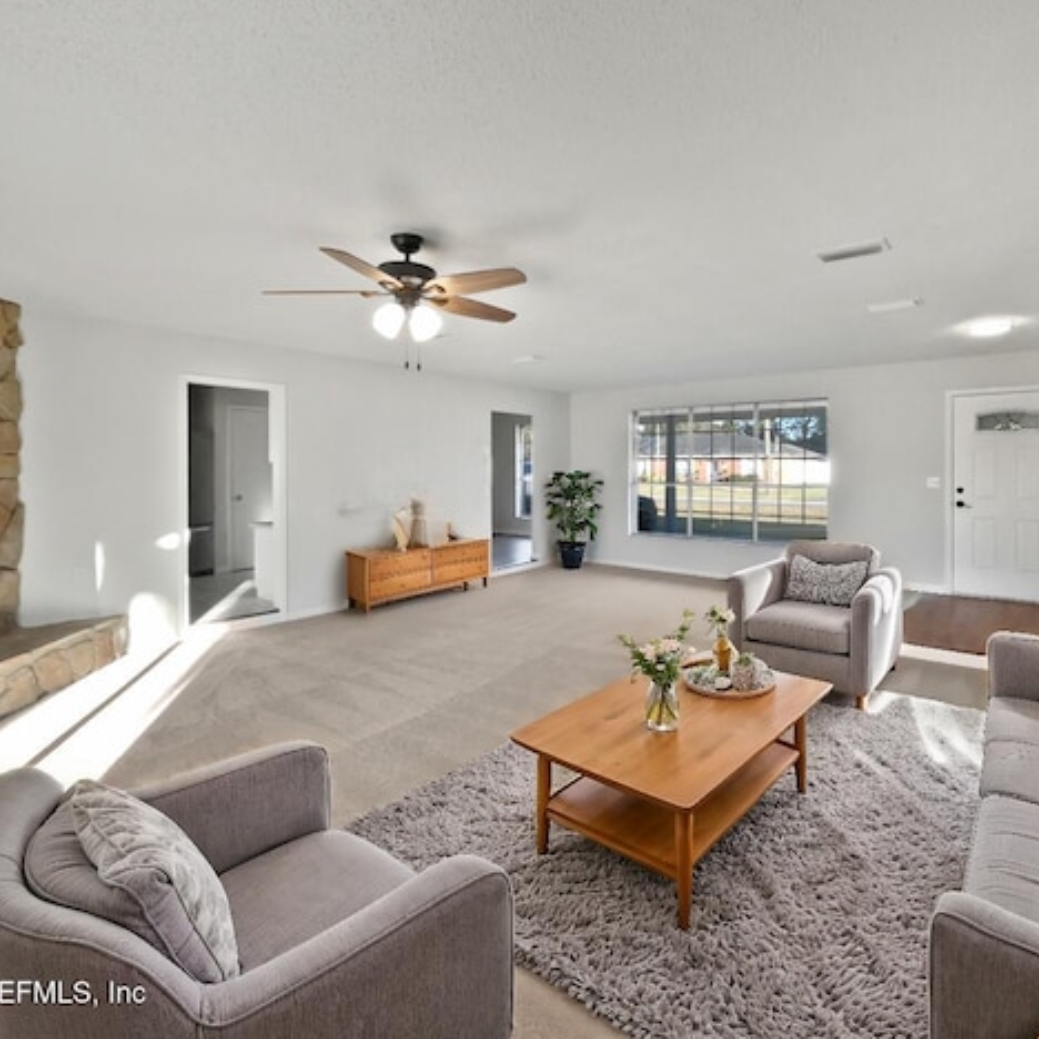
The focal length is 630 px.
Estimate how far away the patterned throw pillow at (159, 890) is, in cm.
105.3
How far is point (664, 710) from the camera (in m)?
2.361
